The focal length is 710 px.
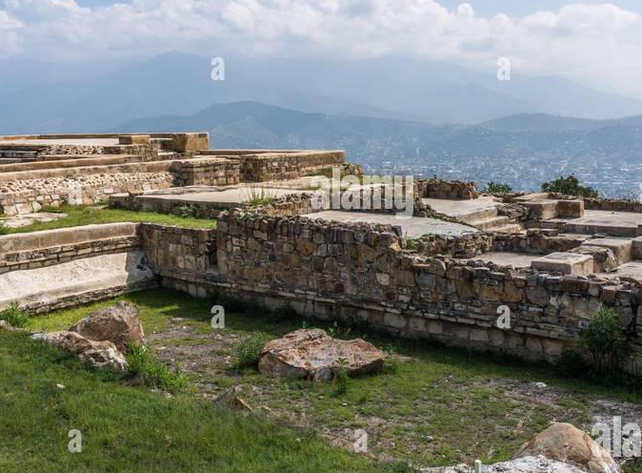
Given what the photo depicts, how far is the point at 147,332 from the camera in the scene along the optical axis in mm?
12860

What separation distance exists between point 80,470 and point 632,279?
305 inches

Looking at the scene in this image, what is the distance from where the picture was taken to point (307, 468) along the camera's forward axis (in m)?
6.01

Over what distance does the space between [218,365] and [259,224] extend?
13.4 feet

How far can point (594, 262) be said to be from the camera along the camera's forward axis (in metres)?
11.9

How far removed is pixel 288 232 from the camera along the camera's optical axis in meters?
13.8

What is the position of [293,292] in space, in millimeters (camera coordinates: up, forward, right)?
(-1075, 13800, -510)

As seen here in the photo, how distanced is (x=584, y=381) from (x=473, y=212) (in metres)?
8.75

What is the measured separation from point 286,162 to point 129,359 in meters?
16.8

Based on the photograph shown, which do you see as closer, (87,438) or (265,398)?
(87,438)

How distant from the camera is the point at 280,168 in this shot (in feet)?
82.5

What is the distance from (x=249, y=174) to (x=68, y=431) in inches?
718

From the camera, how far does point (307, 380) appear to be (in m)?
9.82

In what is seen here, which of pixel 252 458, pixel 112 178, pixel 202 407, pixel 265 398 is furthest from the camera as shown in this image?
pixel 112 178

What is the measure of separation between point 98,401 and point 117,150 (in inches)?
795

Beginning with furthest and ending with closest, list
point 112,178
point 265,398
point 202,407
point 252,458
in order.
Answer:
point 112,178
point 265,398
point 202,407
point 252,458

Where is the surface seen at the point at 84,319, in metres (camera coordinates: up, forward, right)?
(-1.22, 10.64, -3.45)

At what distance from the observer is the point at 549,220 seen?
59.2 feet

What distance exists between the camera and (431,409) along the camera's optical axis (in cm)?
881

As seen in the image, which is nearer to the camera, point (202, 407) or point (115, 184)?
point (202, 407)

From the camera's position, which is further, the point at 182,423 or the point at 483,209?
the point at 483,209

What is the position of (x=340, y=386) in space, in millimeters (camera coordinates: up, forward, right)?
(-1995, 9470, 268)

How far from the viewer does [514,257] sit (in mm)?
14077
